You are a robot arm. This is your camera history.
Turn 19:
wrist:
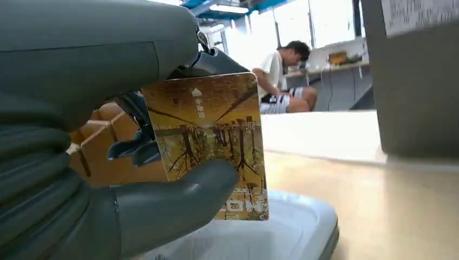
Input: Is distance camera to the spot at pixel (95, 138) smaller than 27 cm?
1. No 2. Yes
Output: 2. Yes
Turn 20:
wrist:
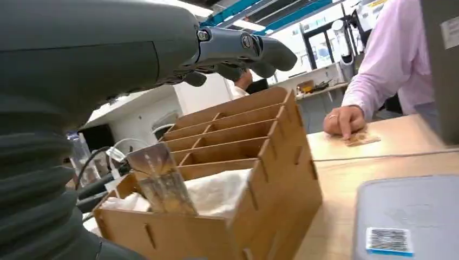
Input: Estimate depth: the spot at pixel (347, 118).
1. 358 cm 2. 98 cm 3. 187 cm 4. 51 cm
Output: 4. 51 cm
